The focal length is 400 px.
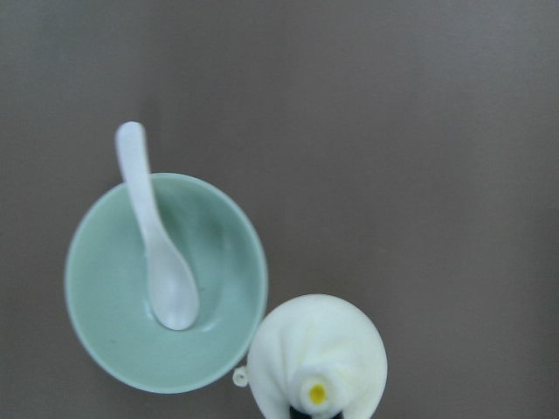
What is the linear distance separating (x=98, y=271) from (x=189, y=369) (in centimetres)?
9.4

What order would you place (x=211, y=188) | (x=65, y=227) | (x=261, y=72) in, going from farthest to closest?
(x=65, y=227), (x=261, y=72), (x=211, y=188)

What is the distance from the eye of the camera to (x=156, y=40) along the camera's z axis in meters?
0.330

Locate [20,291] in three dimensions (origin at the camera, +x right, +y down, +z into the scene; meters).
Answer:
(-0.214, 0.068, 0.332)

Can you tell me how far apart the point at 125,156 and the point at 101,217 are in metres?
0.053

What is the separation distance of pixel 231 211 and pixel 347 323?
0.411 feet

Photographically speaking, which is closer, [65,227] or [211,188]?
[211,188]

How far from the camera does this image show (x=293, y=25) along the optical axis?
0.307 metres

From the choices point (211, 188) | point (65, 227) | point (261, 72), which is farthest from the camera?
point (65, 227)

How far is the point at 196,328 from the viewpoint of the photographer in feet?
0.924

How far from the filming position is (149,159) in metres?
0.320

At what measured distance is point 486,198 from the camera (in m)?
0.269

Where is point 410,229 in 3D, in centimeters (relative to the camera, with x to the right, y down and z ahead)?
(8.9, 1.4, 27.7)

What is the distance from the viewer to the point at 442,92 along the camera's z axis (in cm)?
28.1

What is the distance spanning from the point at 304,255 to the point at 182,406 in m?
0.143

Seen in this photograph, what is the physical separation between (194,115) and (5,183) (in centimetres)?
17.9

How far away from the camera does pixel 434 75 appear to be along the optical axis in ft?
0.927

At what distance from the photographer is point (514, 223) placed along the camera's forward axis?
265 mm

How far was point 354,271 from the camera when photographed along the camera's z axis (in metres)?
0.280

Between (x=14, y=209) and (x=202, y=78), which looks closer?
(x=202, y=78)

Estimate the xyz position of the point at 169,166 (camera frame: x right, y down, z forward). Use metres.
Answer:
(-0.087, -0.033, 0.316)

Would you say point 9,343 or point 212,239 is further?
point 9,343

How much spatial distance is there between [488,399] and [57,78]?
41.0 centimetres
